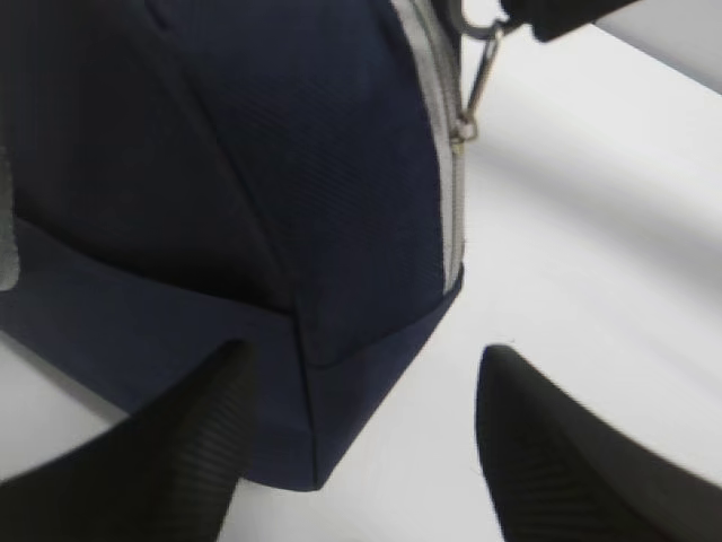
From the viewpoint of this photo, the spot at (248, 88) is 10.8 cm away.
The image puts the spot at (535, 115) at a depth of 50.1 cm.
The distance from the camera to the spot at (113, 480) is 6.5 cm.
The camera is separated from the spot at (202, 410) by 8.6 cm.
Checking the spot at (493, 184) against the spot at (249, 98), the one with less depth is the spot at (249, 98).
